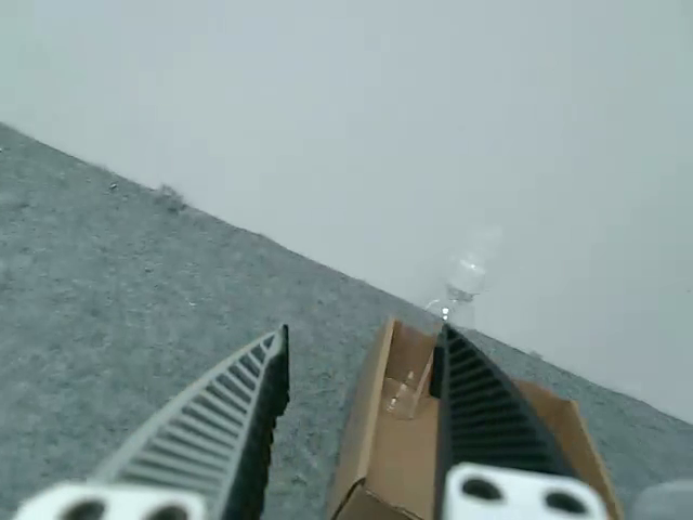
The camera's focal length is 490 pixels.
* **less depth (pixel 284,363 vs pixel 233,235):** Pixel 284,363
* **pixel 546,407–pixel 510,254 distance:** 0.162 m
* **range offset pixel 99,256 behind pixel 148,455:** 0.313 m
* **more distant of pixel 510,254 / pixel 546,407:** Pixel 510,254
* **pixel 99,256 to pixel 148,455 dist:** 0.355 m
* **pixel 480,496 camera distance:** 0.073 m
